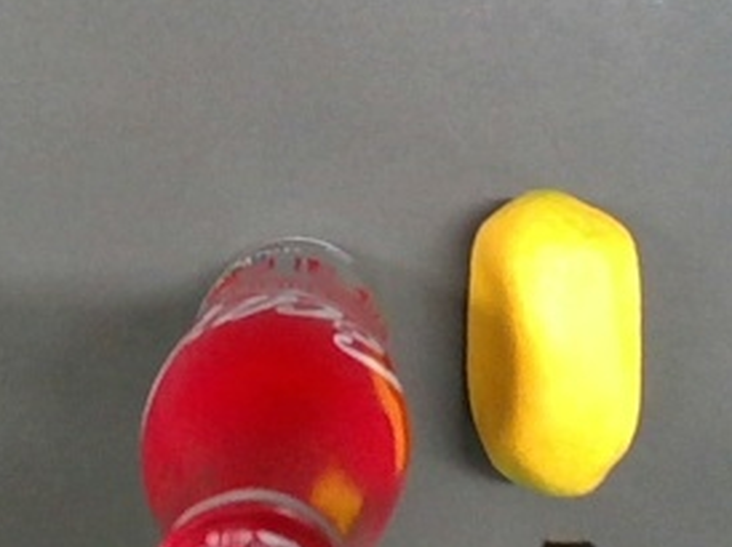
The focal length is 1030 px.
**If someone accidentally deleted half the image and the lemon vanished, which half went, left or right?**
right

**If I'm looking into the lens and want the lemon moved next to the bottle seen at (273, 422), do I move it to my left or right?**
right

